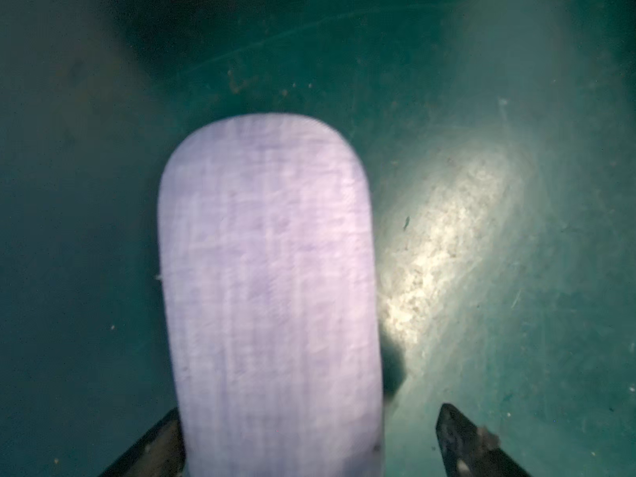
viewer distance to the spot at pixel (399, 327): 11 cm
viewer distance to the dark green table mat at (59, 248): 10 cm
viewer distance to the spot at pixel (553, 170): 11 cm
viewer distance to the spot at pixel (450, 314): 11 cm
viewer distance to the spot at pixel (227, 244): 7 cm
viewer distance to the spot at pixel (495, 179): 11 cm
